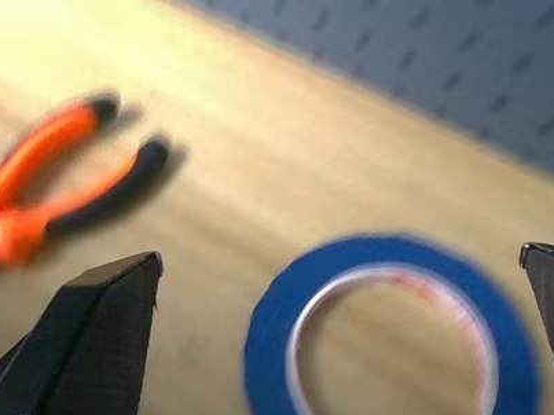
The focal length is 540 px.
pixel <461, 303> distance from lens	23 cm
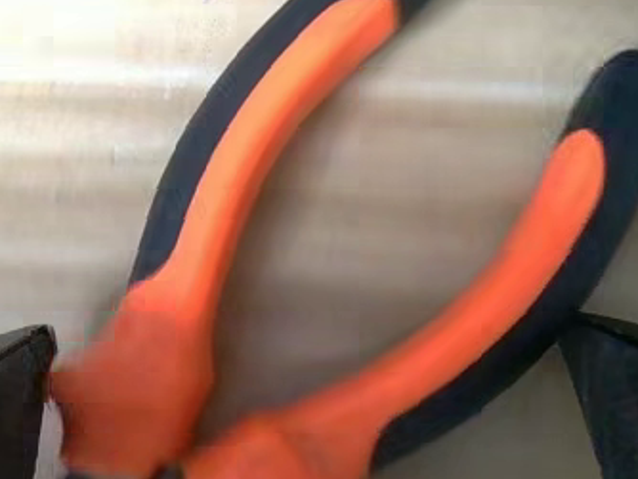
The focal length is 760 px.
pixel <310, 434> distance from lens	9 cm
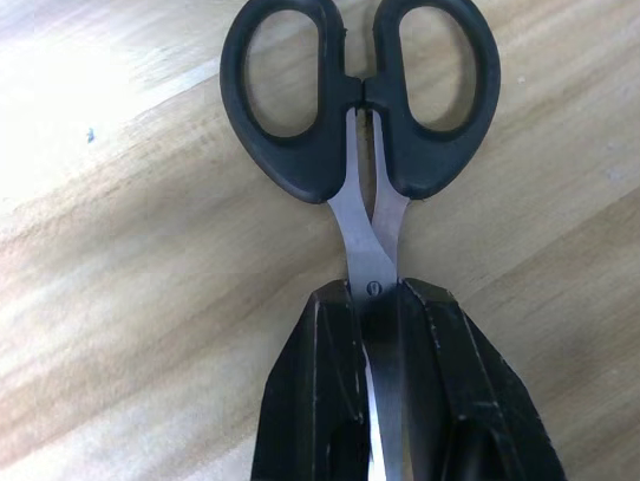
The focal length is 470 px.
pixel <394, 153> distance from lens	11 cm
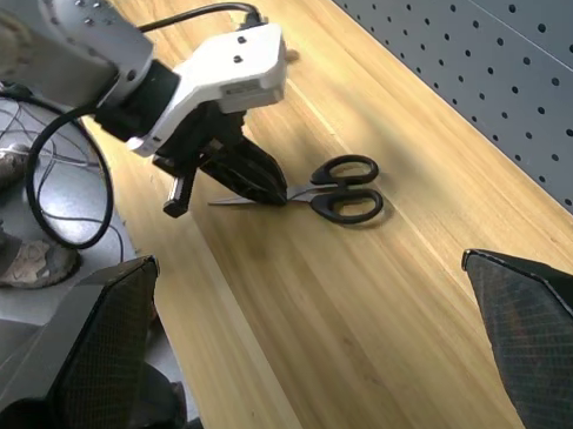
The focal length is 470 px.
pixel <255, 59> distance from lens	27 cm
